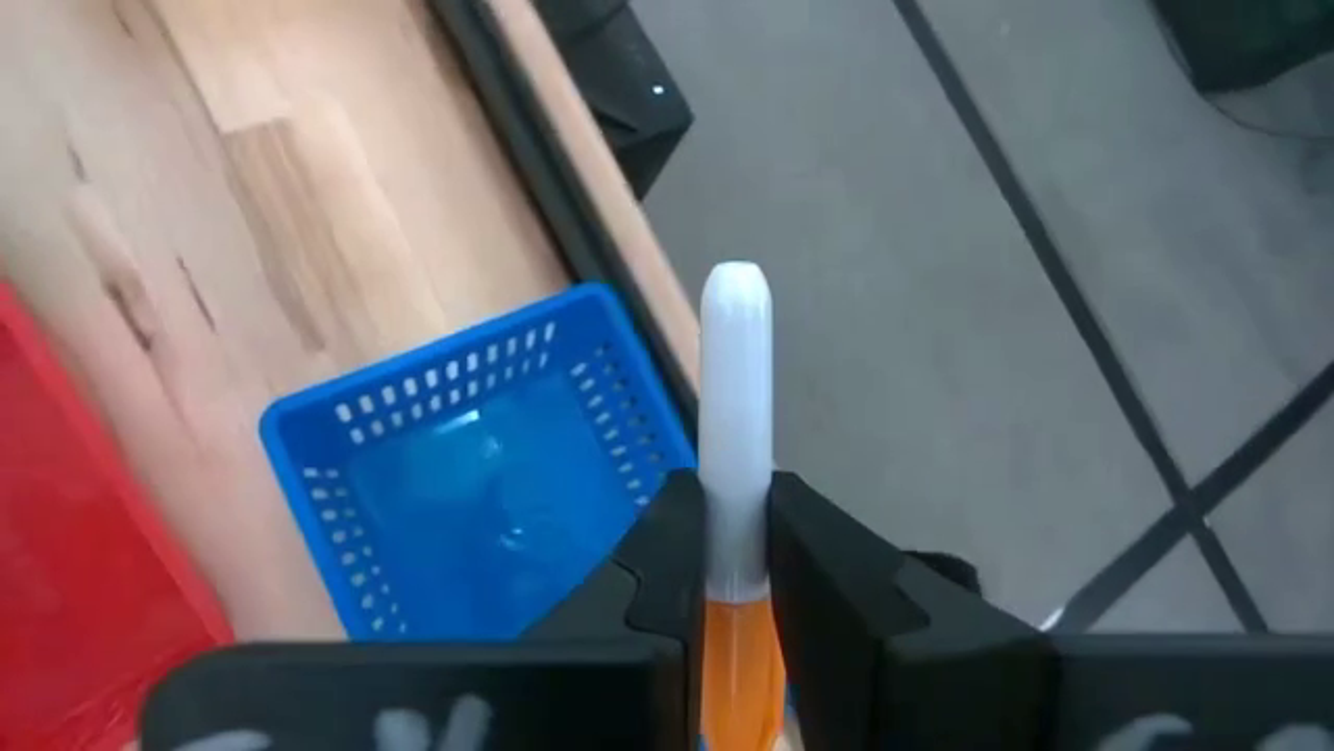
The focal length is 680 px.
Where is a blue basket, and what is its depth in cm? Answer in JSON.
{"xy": [474, 459], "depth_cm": 25.5}
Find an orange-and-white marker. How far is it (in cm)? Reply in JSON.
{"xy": [743, 658], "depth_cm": 10.0}
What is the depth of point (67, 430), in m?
0.21
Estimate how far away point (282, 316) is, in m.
0.24
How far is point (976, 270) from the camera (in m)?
1.52
